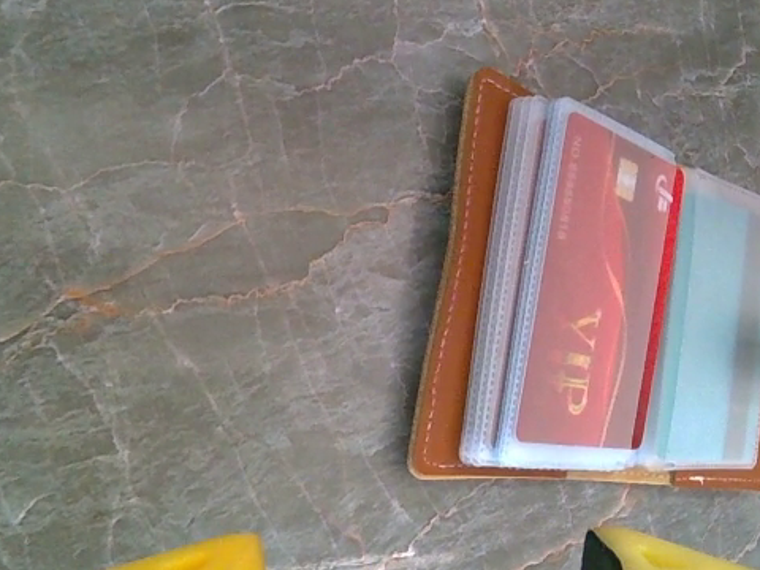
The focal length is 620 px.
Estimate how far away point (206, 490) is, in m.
0.14
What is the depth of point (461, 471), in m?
0.16
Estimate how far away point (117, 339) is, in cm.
12.6
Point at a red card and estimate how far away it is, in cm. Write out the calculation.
Pixel: (592, 345)
Opposite edges: (577, 443), (626, 140)
Apparent size = √((626 − 577)² + (443 − 140)²) = 307 px
Actual size ≈ 8.5 cm
Depth = focal length × actual size ÷ apparent size = 620 × 8.5 ÷ 307 = 17.2 cm
